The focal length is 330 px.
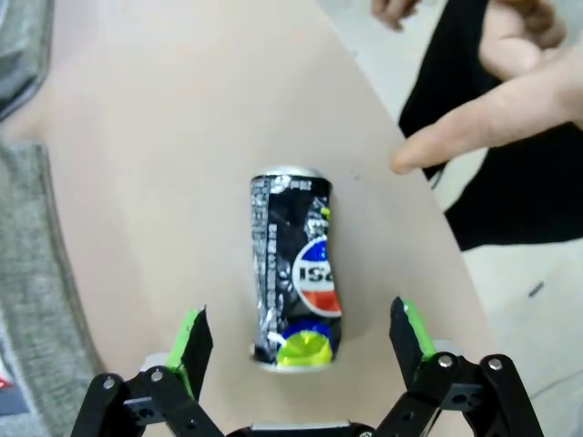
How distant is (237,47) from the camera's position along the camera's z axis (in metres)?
0.253

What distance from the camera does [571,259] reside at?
3.288ft

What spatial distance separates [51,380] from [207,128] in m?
0.213

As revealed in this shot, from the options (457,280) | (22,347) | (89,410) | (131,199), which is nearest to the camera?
(89,410)

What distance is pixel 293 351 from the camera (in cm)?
16.0

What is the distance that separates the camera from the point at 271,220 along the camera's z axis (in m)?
0.177

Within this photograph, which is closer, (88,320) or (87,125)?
(88,320)

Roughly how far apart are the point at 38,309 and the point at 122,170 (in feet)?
0.411

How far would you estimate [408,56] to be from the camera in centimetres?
123.3

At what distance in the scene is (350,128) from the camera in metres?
0.233

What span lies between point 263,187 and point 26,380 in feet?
0.619

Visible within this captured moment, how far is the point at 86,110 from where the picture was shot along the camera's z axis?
0.834 feet

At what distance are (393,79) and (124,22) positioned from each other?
1.185m

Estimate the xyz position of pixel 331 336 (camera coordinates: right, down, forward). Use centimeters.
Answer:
(2.3, 5.8, 17.0)

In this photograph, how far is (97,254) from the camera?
229mm

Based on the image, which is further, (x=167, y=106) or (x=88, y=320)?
(x=167, y=106)

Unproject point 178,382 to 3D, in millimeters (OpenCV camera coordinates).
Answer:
(-32, 46, 88)

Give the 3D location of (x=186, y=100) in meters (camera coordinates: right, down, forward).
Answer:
(-0.083, -0.103, 0.247)

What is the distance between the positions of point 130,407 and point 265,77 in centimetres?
24.0

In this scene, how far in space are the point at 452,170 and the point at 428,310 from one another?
44.20 inches

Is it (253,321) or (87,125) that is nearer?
(253,321)

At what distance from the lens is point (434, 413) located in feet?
0.230

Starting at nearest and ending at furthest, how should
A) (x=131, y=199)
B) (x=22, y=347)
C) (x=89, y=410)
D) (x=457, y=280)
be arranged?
(x=89, y=410) < (x=22, y=347) < (x=457, y=280) < (x=131, y=199)
